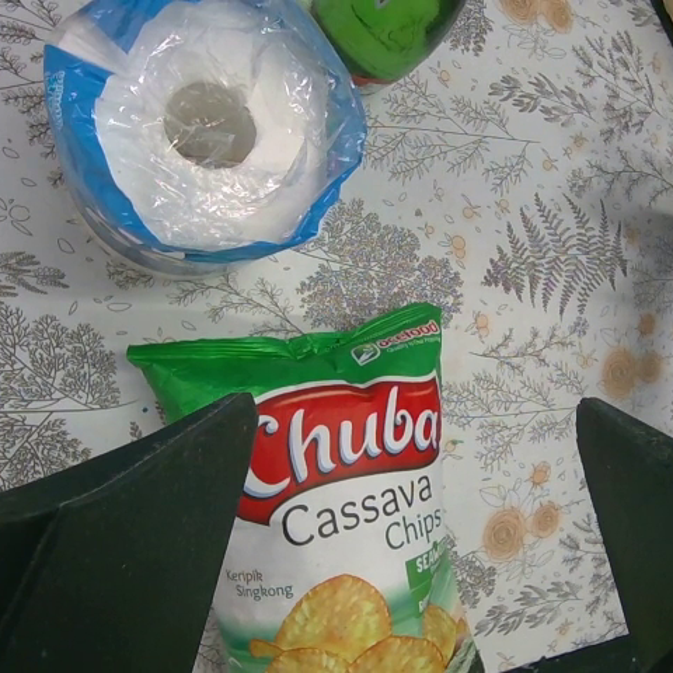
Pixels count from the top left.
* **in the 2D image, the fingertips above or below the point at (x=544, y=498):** above
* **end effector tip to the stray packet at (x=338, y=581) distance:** 15.2 cm
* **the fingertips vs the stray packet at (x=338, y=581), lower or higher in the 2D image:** higher
